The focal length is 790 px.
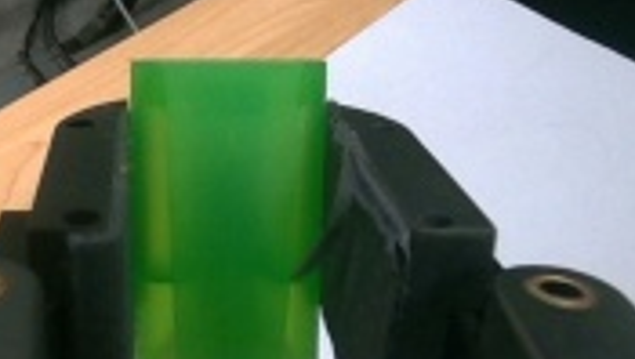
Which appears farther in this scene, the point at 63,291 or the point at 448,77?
the point at 448,77

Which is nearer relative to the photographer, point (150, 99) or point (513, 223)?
point (150, 99)

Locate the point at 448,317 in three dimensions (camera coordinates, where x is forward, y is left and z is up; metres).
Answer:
(0.086, -0.013, -0.015)

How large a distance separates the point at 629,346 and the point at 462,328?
16 mm

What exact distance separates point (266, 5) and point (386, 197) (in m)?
0.425

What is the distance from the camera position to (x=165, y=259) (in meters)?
0.091

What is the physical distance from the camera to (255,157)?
93 millimetres

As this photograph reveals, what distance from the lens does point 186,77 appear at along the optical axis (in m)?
0.092

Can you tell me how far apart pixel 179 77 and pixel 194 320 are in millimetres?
29

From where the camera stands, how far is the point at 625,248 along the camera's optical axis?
1.241ft

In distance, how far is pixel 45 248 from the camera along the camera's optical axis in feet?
0.256

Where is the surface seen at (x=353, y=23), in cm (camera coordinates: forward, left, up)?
(50.1, -1.9, 9.4)

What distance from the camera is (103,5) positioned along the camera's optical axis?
1562mm

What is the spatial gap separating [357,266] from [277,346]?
0.044ft

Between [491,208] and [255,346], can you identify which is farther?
[491,208]

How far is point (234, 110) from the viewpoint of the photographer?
3.66 inches

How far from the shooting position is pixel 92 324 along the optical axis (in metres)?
0.078

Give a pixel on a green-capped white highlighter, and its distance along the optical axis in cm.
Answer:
[226, 357], 9.1 cm
